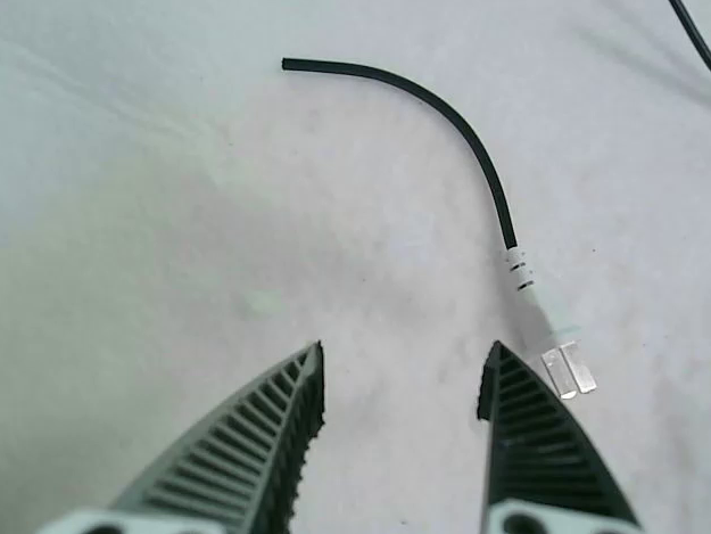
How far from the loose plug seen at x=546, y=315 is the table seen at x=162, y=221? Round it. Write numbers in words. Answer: Fourteen centimetres.
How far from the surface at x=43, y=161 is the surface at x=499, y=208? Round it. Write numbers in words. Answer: Seventeen centimetres.
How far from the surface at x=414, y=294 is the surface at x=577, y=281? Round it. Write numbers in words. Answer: Six centimetres.
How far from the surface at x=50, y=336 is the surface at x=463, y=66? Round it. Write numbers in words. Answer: Eighteen centimetres.
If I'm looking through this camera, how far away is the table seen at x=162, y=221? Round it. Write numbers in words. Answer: Nineteen centimetres.
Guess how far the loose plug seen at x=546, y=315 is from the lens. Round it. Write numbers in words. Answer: Seventeen centimetres.
